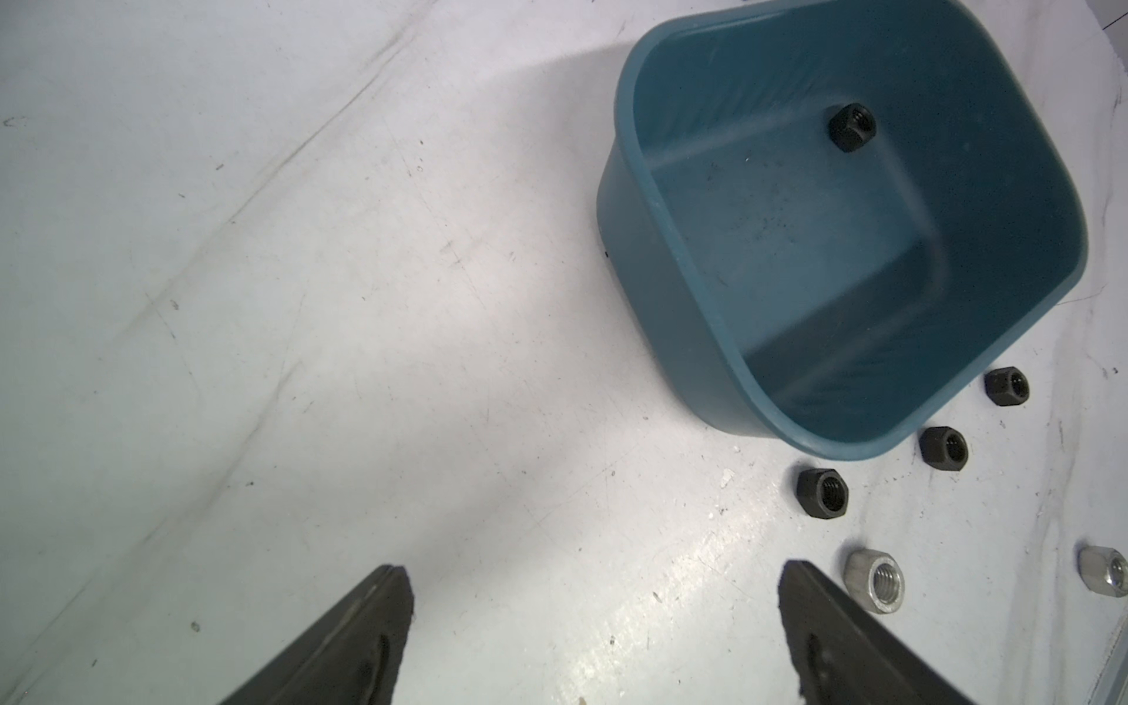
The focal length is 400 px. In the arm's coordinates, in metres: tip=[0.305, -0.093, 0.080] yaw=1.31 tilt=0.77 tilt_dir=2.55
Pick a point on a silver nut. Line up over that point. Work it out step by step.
Silver nut: at (871, 576)
Spot straight below the gripper: (528, 530)
Gap right in the picture ≈ 0.163 m
Gap up in the picture ≈ -0.027 m
Picture right, in the arm's axes = (cos(yaw), sin(yaw)) = (cos(1.31), sin(1.31)) = (0.258, 0.966)
Picture up, in the arm's axes = (-sin(yaw), cos(yaw)) = (-0.966, 0.258)
Move = gap right × picture right + gap up × picture up = 0.163 × (0.258, 0.966) + (-0.027) × (-0.966, 0.258) = (0.068, 0.150) m
New position = tip + move = (0.305, -0.093) + (0.068, 0.150) = (0.373, 0.057) m
Distance to move = √(0.068² + 0.150²) = 0.165 m
Lined up to begin with (within 0.02 m)? 0.165 ≥ 0.02, so no
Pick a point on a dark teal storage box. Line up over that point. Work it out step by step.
Dark teal storage box: at (832, 282)
Spot straight below the gripper: (528, 530)
Gap right in the picture ≈ 0.172 m
Gap up in the picture ≈ 0.116 m
Picture right, in the arm's axes = (cos(yaw), sin(yaw)) = (cos(1.31), sin(1.31)) = (0.258, 0.966)
Picture up, in the arm's axes = (-sin(yaw), cos(yaw)) = (-0.966, 0.258)
Move = gap right × picture right + gap up × picture up = 0.172 × (0.258, 0.966) + 0.116 × (-0.966, 0.258) = (-0.068, 0.196) m
New position = tip + move = (0.305, -0.093) + (-0.068, 0.196) = (0.237, 0.103) m
Distance to move = √((-0.068)² + 0.196²) = 0.207 m
Lined up to begin with (within 0.02 m)? 0.207 ≥ 0.02, so no
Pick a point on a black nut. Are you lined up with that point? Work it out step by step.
Black nut: at (820, 488)
Spot straight below the gripper: (528, 530)
Gap right in the picture ≈ 0.138 m
Gap up in the picture ≈ 0.012 m
Picture right, in the arm's axes = (cos(yaw), sin(yaw)) = (cos(1.31), sin(1.31)) = (0.258, 0.966)
Picture up, in the arm's axes = (-sin(yaw), cos(yaw)) = (-0.966, 0.258)
Move = gap right × picture right + gap up × picture up = 0.138 × (0.258, 0.966) + 0.012 × (-0.966, 0.258) = (0.024, 0.136) m
New position = tip + move = (0.305, -0.093) + (0.024, 0.136) = (0.329, 0.043) m
Distance to move = √(0.024² + 0.136²) = 0.138 m
Lined up (within 0.02 m)? 0.138 ≥ 0.02, so no
